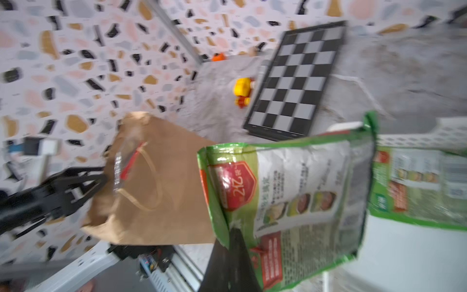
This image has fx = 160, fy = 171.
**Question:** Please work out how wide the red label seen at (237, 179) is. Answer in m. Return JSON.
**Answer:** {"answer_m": 0.019}

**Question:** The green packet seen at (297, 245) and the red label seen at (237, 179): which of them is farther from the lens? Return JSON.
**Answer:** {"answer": "green packet"}

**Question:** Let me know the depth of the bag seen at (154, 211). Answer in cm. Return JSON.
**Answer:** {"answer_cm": 30.4}

